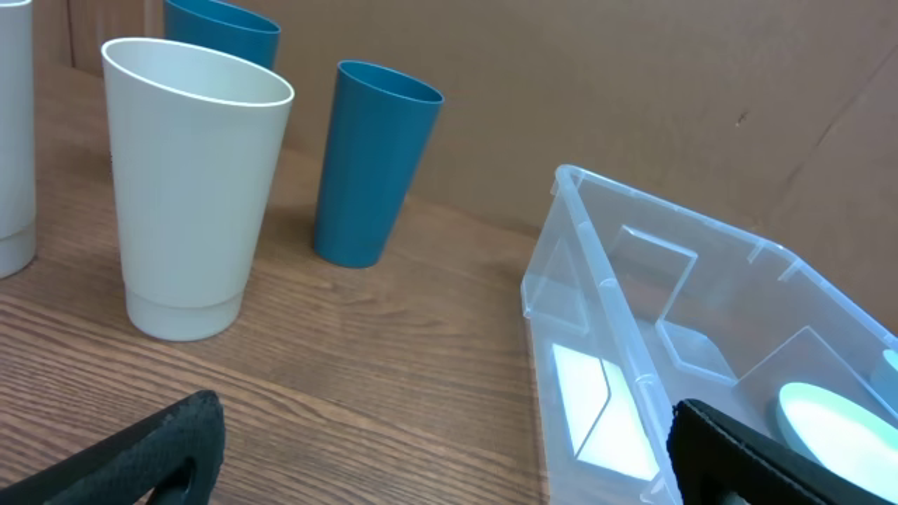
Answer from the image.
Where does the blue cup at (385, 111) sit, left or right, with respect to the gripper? left
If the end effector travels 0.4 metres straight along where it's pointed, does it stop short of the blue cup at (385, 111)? no
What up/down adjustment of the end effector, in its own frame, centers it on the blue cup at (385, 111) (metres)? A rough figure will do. up 0.02 metres
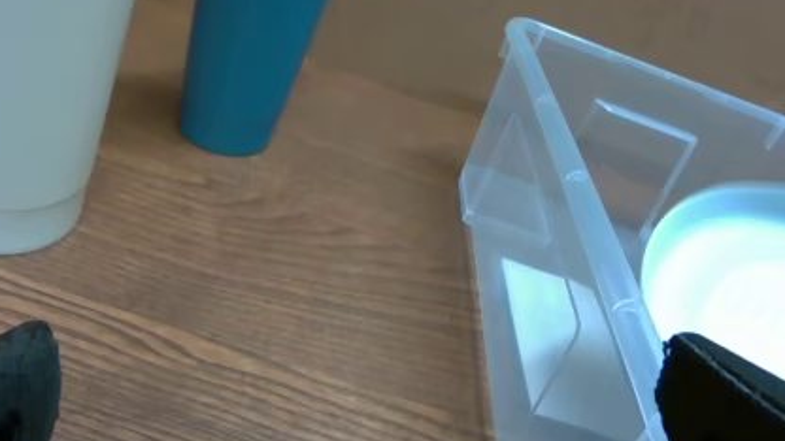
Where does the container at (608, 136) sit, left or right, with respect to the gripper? right
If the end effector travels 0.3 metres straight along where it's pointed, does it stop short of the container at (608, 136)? yes
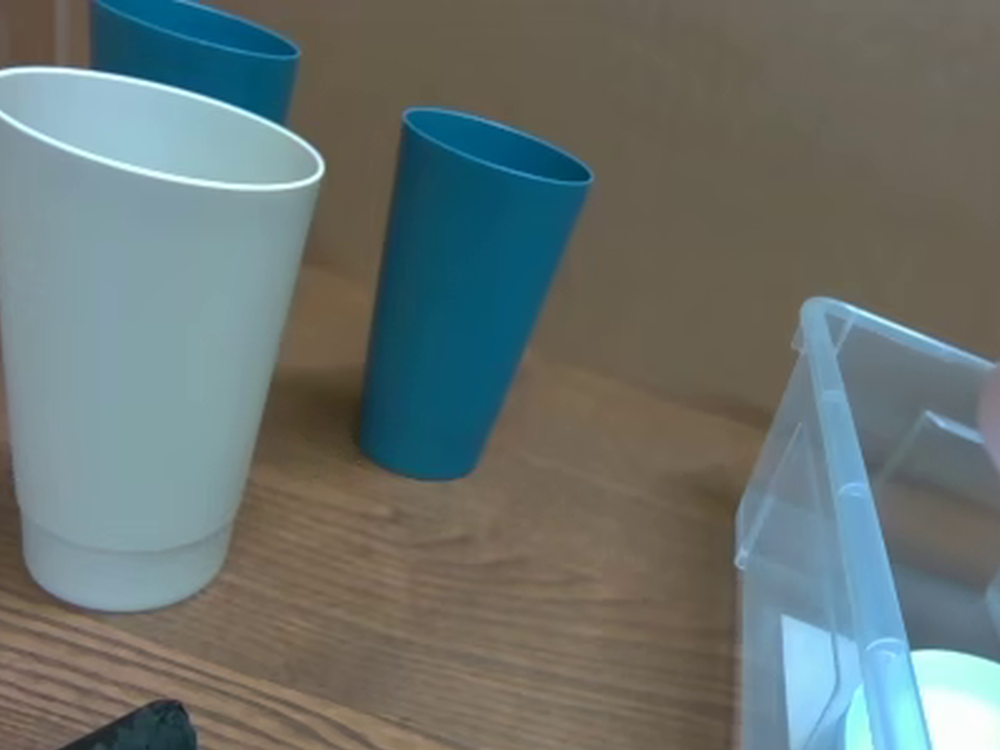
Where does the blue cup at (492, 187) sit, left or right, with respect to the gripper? left
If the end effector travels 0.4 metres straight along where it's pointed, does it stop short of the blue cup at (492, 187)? no
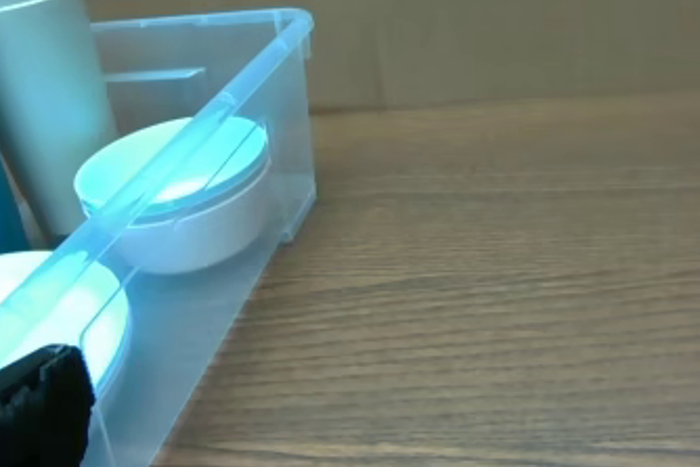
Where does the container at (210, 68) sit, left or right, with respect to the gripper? left
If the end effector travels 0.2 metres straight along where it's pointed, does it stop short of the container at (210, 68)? yes
